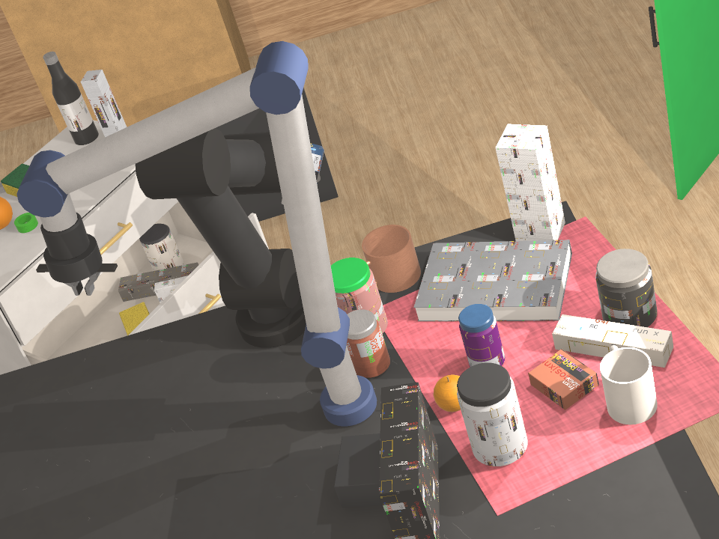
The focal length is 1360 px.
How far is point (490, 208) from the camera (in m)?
3.86
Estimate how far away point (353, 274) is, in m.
2.31
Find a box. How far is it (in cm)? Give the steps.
Pixel: (530, 183)
Edge pixels: (518, 124), (540, 240)
Apparent size = sqrt((540 - 518)^2 + (240 - 124)^2) = 118 px
Real size ≈ 21.9 cm
Depth = focal length * real size / apparent size = 1360 * 21.9 / 118 = 252.4 cm
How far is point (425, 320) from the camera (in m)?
2.38
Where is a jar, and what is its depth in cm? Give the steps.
Pixel: (481, 335)
Edge pixels: (463, 340), (498, 332)
Apparent size = sqrt((498 - 463)^2 + (340 - 332)^2) = 36 px
Real size ≈ 5.8 cm
Depth = focal length * real size / apparent size = 1360 * 5.8 / 36 = 219.1 cm
